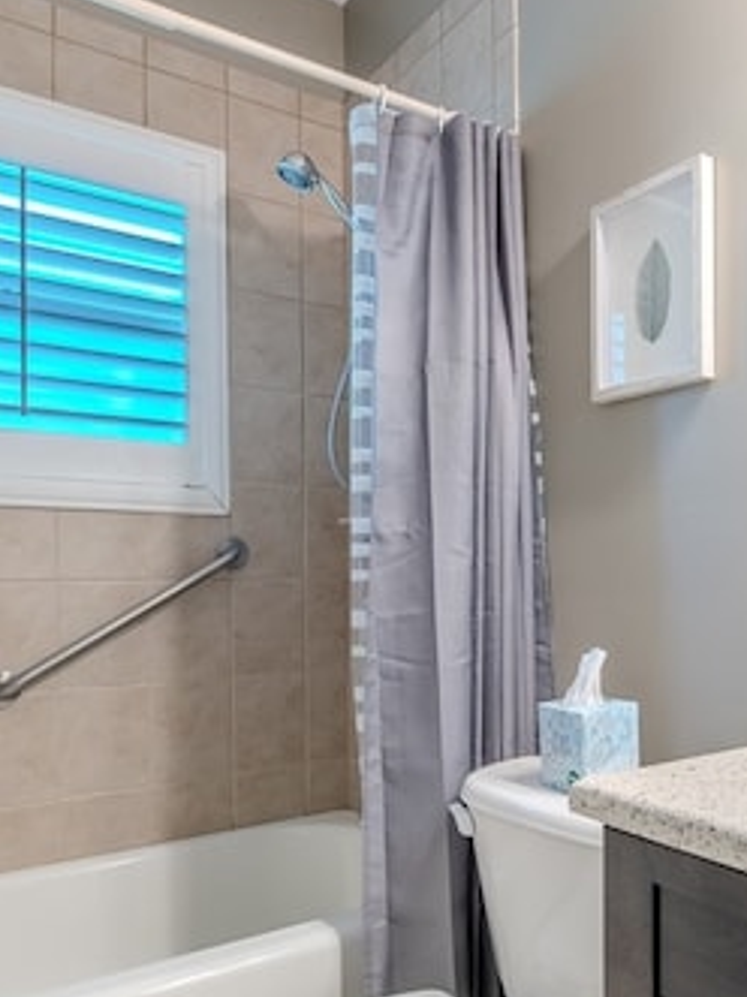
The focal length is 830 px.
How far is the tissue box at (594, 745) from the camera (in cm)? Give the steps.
Opposite edges: (538, 745), (640, 745)
Physical size ≈ 14.8 cm
Size in pixels = 640 - 538 = 102 px
Distance = focal length · physical size / size in pixels = 830 · 14.8 / 102 = 120.4 cm
